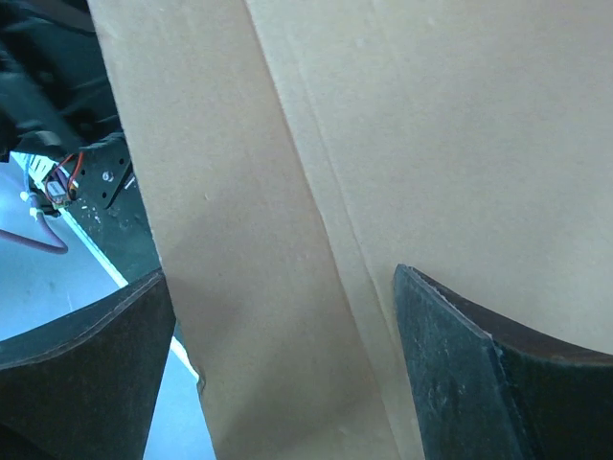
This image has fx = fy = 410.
Q1. Depth comparison between pixel (595,436) and pixel (107,195): which is farther? Reply in plain English.
A1. Of pixel (595,436) and pixel (107,195), the more distant from the viewpoint is pixel (107,195).

Q2. Need depth of pixel (6,52) from the camera. Reply in plain English.
A2. Along the camera's viewing axis, pixel (6,52) is 16.8 centimeters out.

Q3. What's the z-distance of pixel (583,176) from the camera? Reply in plain English.
A3. The camera sees pixel (583,176) at a depth of 17.7 centimeters.

Q4. Which object, pixel (256,121) or pixel (177,425), has more distance to the camera? Reply in plain English.
A4. As for pixel (256,121) and pixel (177,425), the farther away is pixel (177,425).

Q5. What's the camera's distance to pixel (136,81)? Reply in plain English.
A5. Measured from the camera, pixel (136,81) is 14.5 centimeters away.

